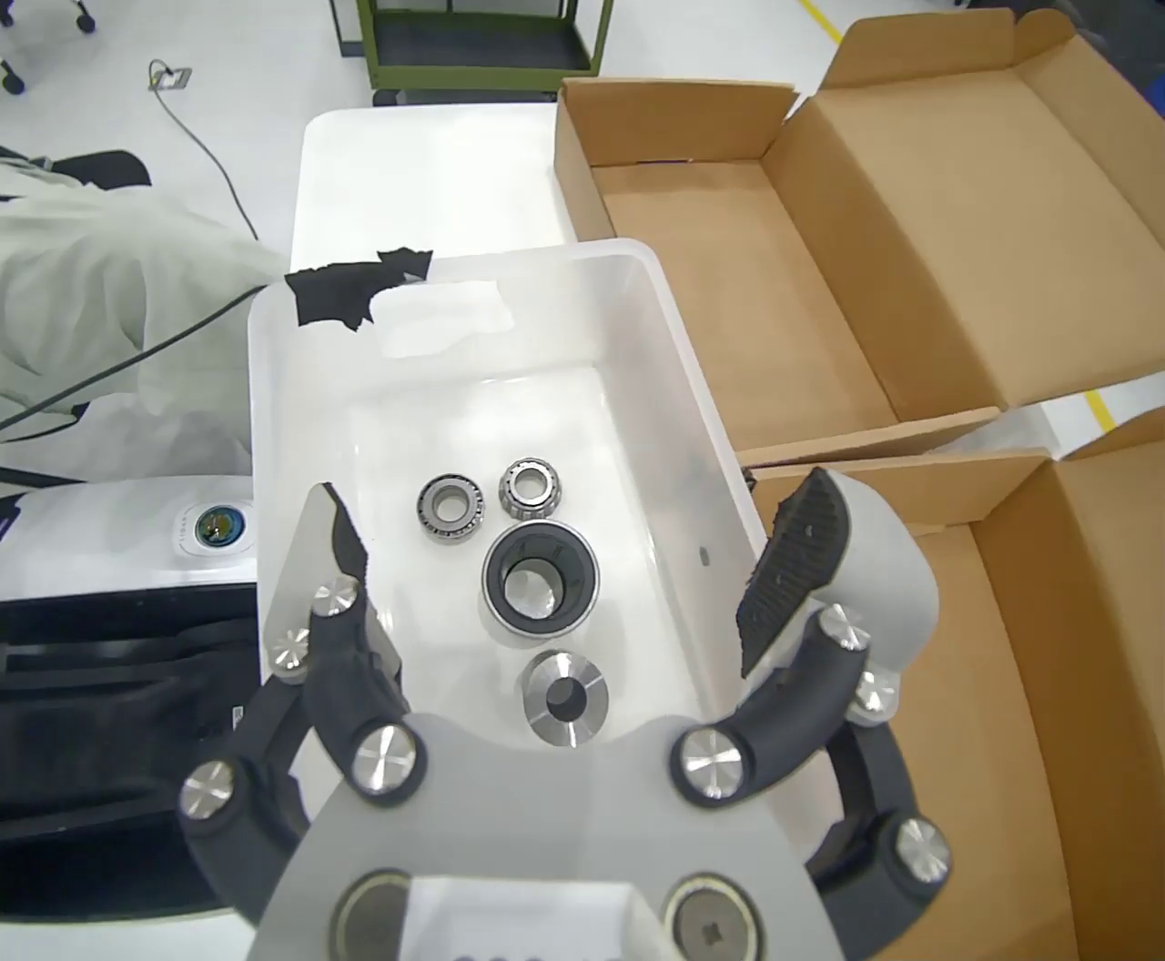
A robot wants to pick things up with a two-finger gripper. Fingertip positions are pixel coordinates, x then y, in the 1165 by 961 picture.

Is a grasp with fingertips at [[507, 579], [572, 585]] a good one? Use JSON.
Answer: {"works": false, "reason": "too_narrow"}

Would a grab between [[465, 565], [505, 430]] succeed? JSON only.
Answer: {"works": false, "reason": "slips"}

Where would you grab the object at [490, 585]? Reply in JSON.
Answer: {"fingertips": [[465, 572], [613, 592]]}

